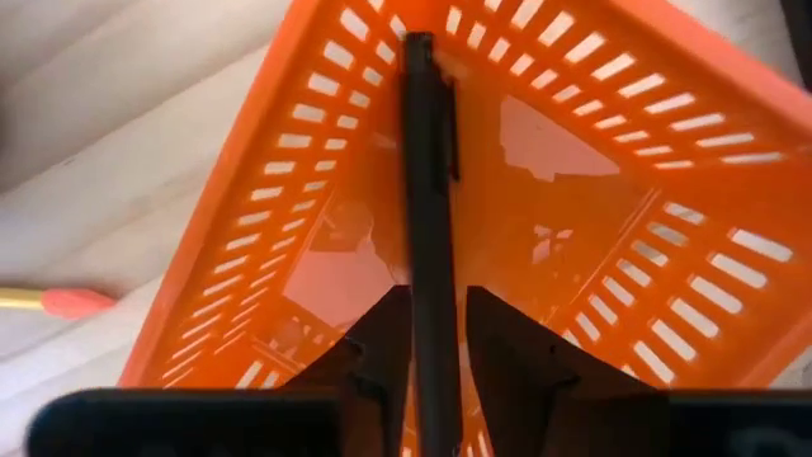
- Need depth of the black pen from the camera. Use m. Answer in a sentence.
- The camera sees the black pen at a depth of 0.12 metres.
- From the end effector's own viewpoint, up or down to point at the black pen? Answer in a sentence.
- Going by the hand-eye camera, the hand must shift toward the black pen up.
